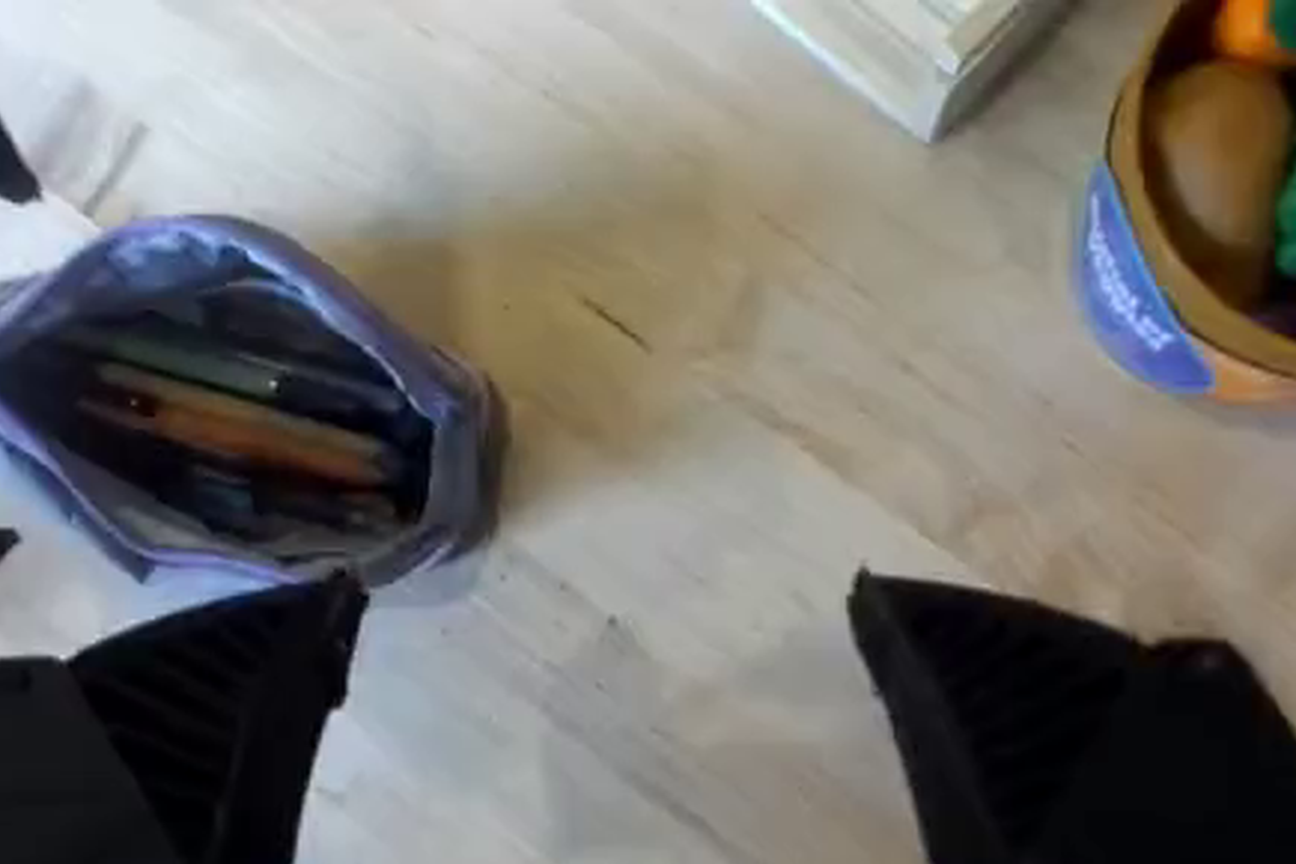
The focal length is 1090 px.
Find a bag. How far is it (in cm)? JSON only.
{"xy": [242, 430], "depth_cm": 39.3}
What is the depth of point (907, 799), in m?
0.387
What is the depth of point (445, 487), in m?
0.375
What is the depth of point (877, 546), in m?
0.397
